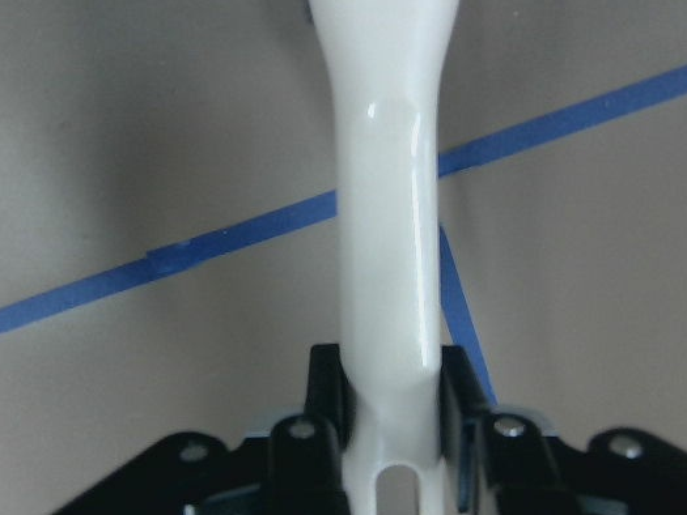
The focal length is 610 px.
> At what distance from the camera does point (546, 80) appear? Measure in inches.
8.2 inches
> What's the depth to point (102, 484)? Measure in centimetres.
10.0 centimetres
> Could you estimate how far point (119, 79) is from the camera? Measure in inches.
7.9 inches
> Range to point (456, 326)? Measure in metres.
0.247 metres
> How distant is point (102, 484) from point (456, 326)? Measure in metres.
0.169 metres
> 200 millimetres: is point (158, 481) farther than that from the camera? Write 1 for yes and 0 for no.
0
